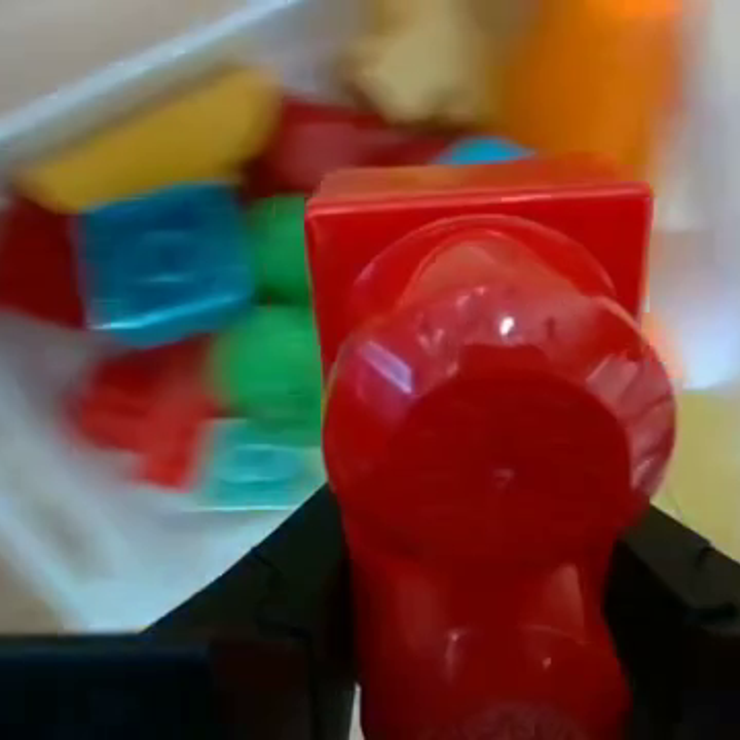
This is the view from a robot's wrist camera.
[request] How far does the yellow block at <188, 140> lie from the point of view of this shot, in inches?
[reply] 6.6 inches
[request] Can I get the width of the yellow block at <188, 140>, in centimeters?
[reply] 1.9 centimeters
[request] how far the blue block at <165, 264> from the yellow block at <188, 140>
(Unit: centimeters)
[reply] 3.3 centimeters
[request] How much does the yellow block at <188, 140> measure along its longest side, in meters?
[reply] 0.064 meters
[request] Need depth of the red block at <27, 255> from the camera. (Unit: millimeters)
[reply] 180 millimeters
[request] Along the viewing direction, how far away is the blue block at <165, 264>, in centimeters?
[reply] 16.2 centimeters
